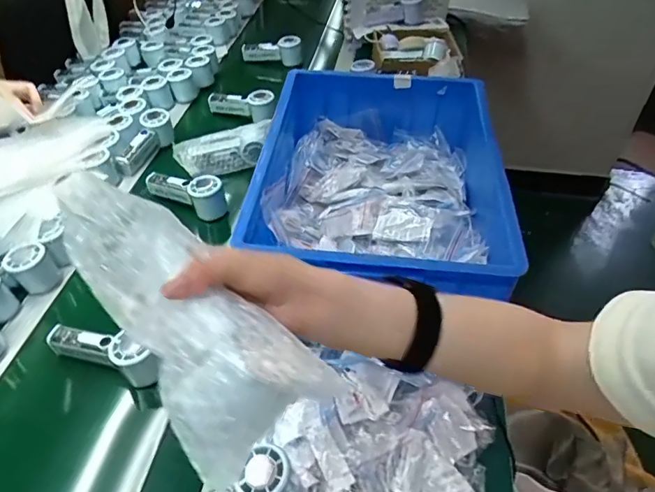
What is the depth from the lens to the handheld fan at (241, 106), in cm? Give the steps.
Edge pixels: (209, 108), (275, 104)
True size parallel to the image plane ≈ 14.7 cm
Apparent size = √((275 - 209)² + (108 - 104)²) = 66 px
Focal length ≈ 490 px
Distance = focal length · true size / apparent size = 490 · 14.7 / 66 = 109.1 cm
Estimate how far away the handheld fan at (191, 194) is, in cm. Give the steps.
Edge pixels: (148, 192), (225, 196)
True size parallel to the image plane ≈ 13.6 cm
Apparent size = √((225 - 148)² + (196 - 192)²) = 77 px
Distance = focal length · true size / apparent size = 490 · 13.6 / 77 = 86.5 cm
